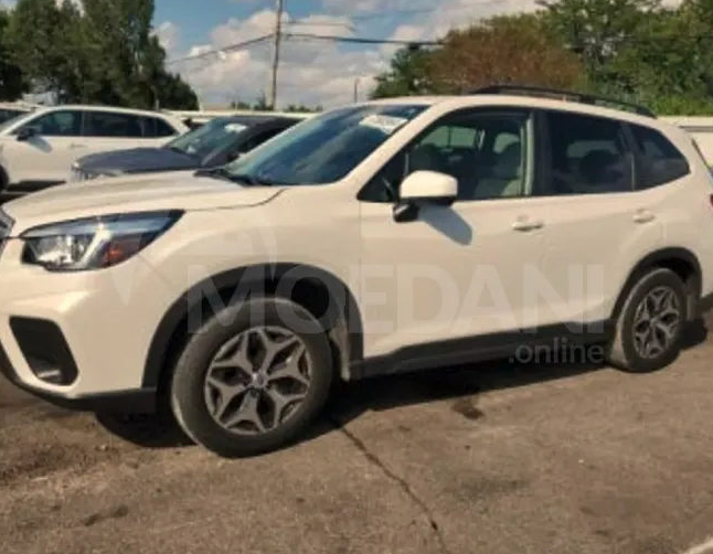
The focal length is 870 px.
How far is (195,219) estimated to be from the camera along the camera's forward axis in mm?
3800

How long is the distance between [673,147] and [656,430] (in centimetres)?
196

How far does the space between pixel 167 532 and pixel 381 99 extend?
2906 millimetres

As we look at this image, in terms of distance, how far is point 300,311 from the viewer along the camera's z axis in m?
4.05

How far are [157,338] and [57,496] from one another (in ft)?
2.52

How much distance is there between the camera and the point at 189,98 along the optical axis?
60.9 m

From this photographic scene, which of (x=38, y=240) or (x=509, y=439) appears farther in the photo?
(x=509, y=439)

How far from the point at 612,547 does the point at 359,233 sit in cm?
177

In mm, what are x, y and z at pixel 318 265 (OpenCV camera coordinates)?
(-177, -54, 4058)

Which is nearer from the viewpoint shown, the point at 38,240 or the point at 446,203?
the point at 38,240

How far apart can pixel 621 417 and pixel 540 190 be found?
1.33m

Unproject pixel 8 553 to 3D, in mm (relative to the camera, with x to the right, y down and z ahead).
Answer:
(-1272, 1010, 3189)

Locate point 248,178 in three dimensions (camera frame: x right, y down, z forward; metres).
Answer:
(-0.56, -0.51, 4.55)

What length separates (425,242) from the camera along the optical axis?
4320 mm

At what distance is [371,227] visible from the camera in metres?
4.19

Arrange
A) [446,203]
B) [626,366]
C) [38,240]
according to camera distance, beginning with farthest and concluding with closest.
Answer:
[626,366] → [446,203] → [38,240]

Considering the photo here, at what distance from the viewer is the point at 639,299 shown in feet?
17.7

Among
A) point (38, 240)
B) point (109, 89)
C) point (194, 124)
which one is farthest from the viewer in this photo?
point (109, 89)

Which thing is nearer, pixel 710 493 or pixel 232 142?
pixel 710 493

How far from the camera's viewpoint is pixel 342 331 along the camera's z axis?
4.22 m

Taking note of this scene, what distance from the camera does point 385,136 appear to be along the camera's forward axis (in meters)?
4.43

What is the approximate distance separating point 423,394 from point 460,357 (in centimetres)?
55

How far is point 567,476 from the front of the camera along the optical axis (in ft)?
13.2
